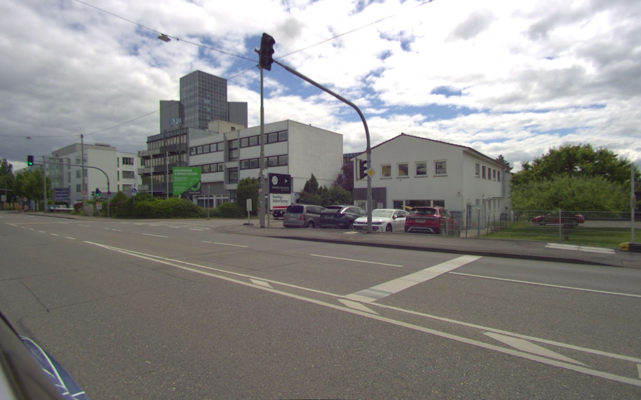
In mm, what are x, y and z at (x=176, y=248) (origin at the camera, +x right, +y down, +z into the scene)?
(-4847, 1667, 11607)

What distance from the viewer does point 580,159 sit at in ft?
80.6

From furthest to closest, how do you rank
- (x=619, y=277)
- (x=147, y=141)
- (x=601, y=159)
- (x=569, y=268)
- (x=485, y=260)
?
(x=147, y=141) > (x=601, y=159) > (x=485, y=260) > (x=569, y=268) > (x=619, y=277)

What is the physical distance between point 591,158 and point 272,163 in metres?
41.3

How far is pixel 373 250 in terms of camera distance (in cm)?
1110

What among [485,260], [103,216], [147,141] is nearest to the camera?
[485,260]

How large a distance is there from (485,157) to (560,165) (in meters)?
9.07

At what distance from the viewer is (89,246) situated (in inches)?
472

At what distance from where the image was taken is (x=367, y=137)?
15292 millimetres

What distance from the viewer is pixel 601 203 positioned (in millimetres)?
14018

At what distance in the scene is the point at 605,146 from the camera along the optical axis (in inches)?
955

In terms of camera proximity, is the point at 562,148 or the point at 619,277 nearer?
the point at 619,277

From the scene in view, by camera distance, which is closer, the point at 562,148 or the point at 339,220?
the point at 339,220

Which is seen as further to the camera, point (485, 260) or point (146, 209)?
point (146, 209)

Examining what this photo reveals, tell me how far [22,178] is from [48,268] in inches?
3715

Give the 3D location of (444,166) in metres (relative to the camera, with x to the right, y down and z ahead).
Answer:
(12.88, -3.09, 33.15)

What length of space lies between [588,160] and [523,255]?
22.4 meters

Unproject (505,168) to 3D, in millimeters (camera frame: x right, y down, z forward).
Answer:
(24721, -3830, 43282)

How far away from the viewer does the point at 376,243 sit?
12249 millimetres

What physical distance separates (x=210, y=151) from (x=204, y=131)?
906 cm

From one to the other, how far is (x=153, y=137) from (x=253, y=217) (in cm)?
4630

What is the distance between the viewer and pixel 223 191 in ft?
194

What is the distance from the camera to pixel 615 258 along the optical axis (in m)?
8.55
